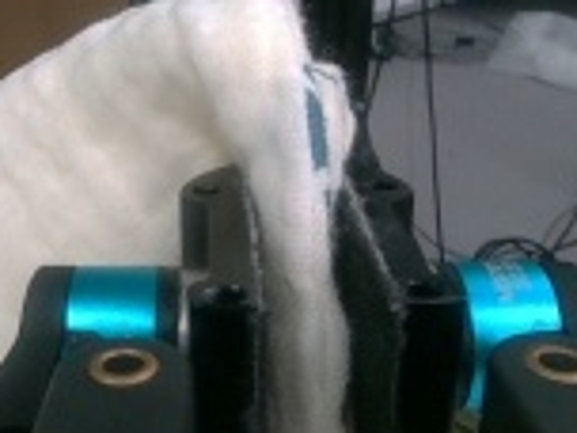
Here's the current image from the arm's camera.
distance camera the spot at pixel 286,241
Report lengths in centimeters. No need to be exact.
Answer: Close to 10 centimeters.
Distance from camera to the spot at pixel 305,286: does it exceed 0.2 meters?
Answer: No.
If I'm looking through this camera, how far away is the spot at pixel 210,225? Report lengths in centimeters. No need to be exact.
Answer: The depth is 9 centimeters.
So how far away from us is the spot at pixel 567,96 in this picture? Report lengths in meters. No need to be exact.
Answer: It's about 2.16 meters away.
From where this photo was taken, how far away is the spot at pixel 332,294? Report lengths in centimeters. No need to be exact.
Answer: That's 9 centimeters.
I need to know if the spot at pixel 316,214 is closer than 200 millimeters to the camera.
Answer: Yes.
